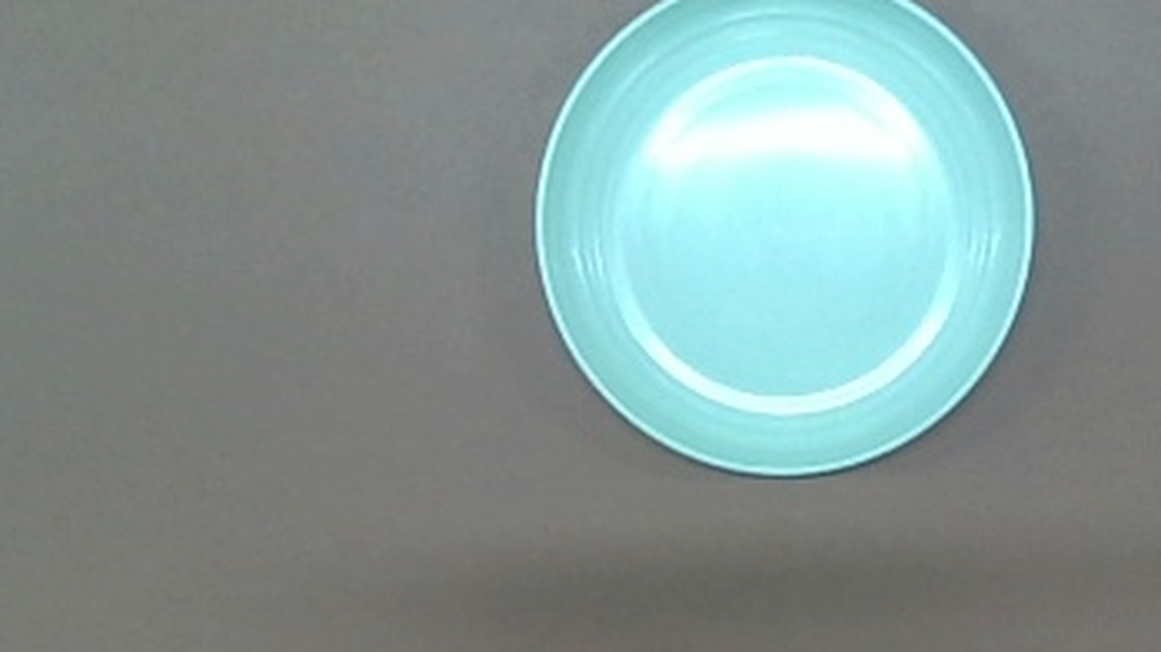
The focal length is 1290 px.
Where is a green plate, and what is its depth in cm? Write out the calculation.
Location: (783, 204)
Endpoints: (607, 398), (960, 45)
Span in the image = √((960 − 607)² + (398 − 45)²) = 499 px
Actual span ≈ 19.6 cm
Distance = focal length × actual span ÷ span in the image = 1290 × 19.6 ÷ 499 = 50.7 cm
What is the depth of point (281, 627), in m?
0.575
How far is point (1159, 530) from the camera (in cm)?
55.6
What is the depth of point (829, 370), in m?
0.540
